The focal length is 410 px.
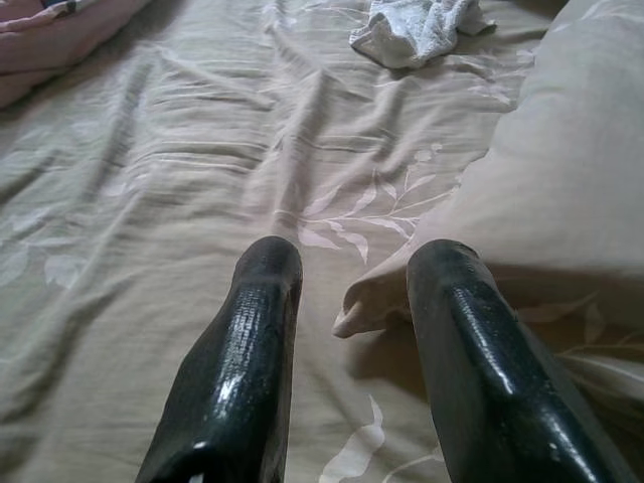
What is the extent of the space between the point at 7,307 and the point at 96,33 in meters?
0.308

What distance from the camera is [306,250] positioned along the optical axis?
0.286 metres

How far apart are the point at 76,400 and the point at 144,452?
0.173 feet

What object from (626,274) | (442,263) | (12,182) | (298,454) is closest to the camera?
(442,263)

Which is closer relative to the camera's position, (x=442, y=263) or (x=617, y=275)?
(x=442, y=263)

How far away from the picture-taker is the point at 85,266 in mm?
283

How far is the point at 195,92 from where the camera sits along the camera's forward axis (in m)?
0.400

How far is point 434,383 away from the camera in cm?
8.4

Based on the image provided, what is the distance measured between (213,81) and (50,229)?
0.209 metres

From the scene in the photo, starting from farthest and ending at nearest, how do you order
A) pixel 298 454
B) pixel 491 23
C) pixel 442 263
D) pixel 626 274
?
1. pixel 491 23
2. pixel 298 454
3. pixel 626 274
4. pixel 442 263

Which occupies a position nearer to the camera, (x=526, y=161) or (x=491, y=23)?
(x=526, y=161)

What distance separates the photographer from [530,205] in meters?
0.191

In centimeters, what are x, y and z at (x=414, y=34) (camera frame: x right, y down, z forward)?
(9.3, -21.5, 42.3)

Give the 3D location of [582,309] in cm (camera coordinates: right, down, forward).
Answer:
(11.3, 3.0, 17.8)

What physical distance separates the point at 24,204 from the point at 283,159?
0.207m

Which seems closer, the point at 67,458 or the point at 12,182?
the point at 67,458

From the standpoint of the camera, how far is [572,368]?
184 mm

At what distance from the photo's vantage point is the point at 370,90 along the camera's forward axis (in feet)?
1.298

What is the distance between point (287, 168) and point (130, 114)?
0.569 feet

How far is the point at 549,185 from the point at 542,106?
0.291 feet

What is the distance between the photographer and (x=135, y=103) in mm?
393

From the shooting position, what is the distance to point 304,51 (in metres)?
0.433

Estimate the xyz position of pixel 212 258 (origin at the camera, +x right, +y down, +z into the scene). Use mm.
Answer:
(-78, 12, 284)
